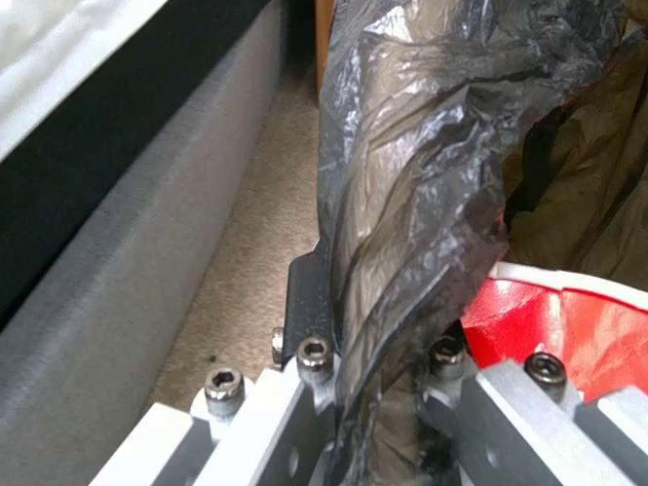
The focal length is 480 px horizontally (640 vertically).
Checking: how far is the spot at pixel [226, 328] from my camera right now, in inches? -> About 23.0 in
Looking at this photo, is the spot at pixel [120, 159] or the spot at pixel [253, 203] farther from where the picture was taken? -> The spot at pixel [253, 203]
Which is nearer to the camera, would you say: the spot at pixel [95, 451] or the spot at pixel [54, 398]? -> The spot at pixel [54, 398]
For my depth test, please say which of the spot at pixel [250, 7] and the spot at pixel [88, 152] is the farther object. -> The spot at pixel [250, 7]
Estimate the distance that separates the spot at pixel [253, 203] and the spot at pixel [226, 328]. Answer in inches. -> About 6.6 in
Checking: how far is the spot at pixel [250, 7] from the spot at pixel [95, 451], in inches? -> About 16.8 in
